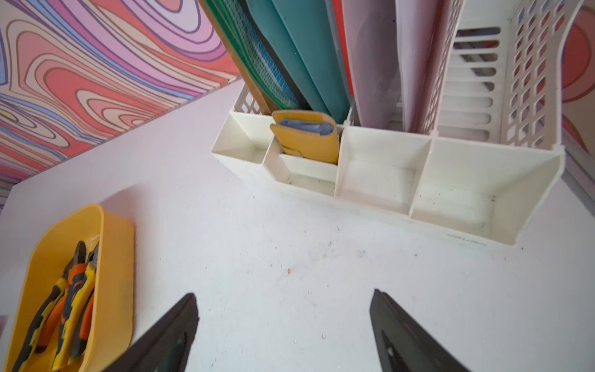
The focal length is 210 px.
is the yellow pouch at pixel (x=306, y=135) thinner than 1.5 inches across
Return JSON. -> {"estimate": false}
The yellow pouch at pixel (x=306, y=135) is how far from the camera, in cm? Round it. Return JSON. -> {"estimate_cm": 21}
